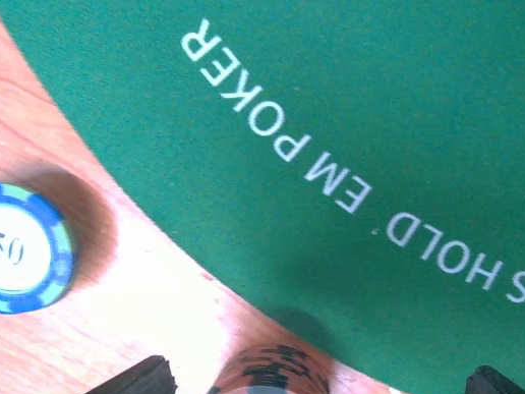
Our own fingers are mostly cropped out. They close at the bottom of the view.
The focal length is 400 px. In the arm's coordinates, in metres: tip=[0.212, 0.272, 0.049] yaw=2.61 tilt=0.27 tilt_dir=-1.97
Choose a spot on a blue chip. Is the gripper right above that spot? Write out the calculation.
Blue chip: at (35, 246)
Going straight down, the gripper lands at: (328, 327)
Error right in the image ≈ -0.087 m
Error up in the image ≈ 0.028 m
Image right, in the arm's axes = (cos(yaw), sin(yaw)) = (cos(2.61), sin(2.61)) = (-0.862, 0.507)
Image up, in the arm's axes = (-sin(yaw), cos(yaw)) = (-0.507, -0.862)
Move = error right * image right + error up * image up = -0.087 * (-0.862, 0.507) + 0.028 * (-0.507, -0.862) = (0.061, -0.068) m
Goal = tip + move = (0.212, 0.272) + (0.061, -0.068) = (0.273, 0.204) m
Distance to move = sqrt(0.061^2 + (-0.068)^2) = 0.091 m
Lined up (within 0.02 m)? 0.091 >= 0.02, so no
